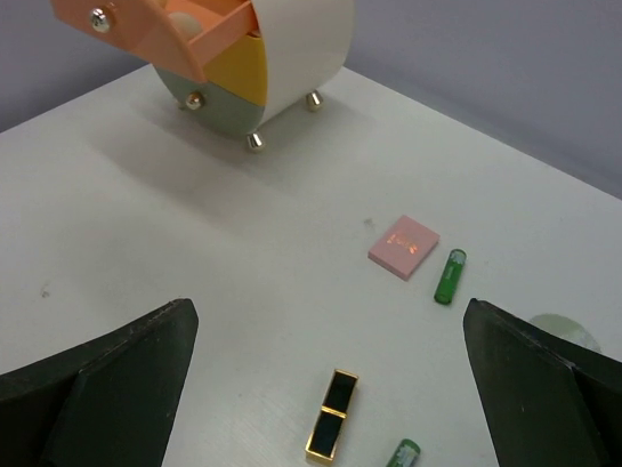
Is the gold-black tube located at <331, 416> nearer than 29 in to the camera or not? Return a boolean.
true
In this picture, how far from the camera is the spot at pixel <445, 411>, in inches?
It's about 15.4 in away.
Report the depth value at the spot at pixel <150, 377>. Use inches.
I'd estimate 4.5 in.
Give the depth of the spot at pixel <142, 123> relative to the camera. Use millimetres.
Somewhere near 650 mm.
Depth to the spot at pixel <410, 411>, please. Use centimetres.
39.0 cm, roughly.
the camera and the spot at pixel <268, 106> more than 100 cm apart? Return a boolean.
false
